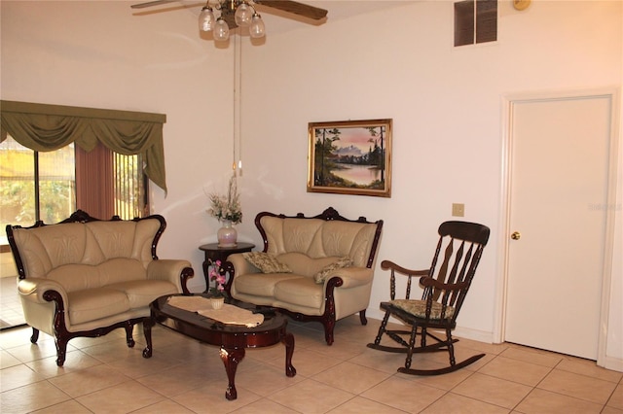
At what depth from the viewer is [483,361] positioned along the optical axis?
14.0 ft

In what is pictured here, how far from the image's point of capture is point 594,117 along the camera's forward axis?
4160mm

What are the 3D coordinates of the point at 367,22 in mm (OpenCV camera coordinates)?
(584, -1926, 5418)

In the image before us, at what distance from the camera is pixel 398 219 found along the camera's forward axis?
527cm

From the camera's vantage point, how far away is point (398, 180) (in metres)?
5.27

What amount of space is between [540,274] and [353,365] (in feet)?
5.96

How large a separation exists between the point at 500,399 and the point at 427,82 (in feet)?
9.64

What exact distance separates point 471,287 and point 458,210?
727 millimetres

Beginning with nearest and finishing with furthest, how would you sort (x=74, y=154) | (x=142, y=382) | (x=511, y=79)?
(x=142, y=382) < (x=511, y=79) < (x=74, y=154)

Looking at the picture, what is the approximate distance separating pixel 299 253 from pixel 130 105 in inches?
95.9

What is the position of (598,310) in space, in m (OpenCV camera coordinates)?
(2.32, 0.84, 4.20)

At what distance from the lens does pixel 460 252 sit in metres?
4.46

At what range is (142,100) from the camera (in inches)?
226

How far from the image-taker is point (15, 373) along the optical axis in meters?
3.85

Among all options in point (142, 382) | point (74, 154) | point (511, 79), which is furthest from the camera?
point (74, 154)

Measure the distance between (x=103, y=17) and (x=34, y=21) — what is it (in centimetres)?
69

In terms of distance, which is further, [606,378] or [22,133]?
[22,133]

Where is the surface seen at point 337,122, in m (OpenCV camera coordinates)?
(0.28, -0.92, 5.67)

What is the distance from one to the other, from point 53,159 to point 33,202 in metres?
0.46

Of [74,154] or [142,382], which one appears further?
[74,154]

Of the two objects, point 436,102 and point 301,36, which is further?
point 301,36

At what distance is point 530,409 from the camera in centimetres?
341

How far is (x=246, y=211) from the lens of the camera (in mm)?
6641
